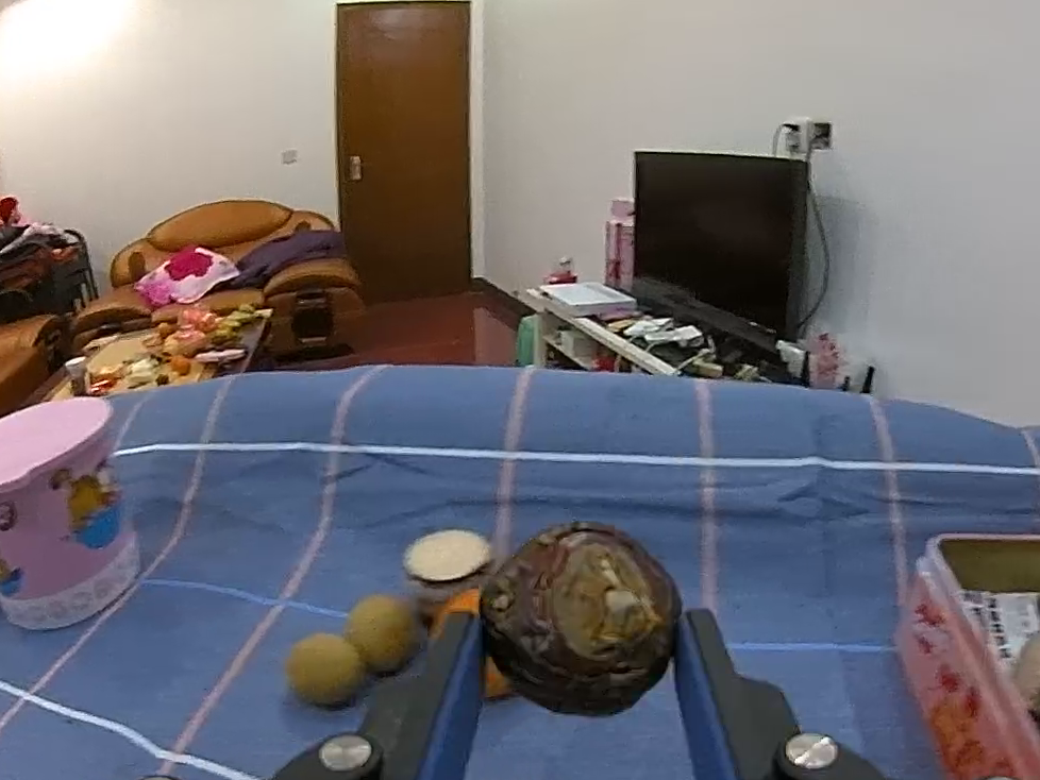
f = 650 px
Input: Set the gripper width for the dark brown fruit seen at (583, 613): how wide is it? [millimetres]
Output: About 35 mm.
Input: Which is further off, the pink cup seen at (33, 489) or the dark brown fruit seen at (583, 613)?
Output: The pink cup.
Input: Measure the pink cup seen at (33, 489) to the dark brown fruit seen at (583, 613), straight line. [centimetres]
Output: About 24.6 cm.
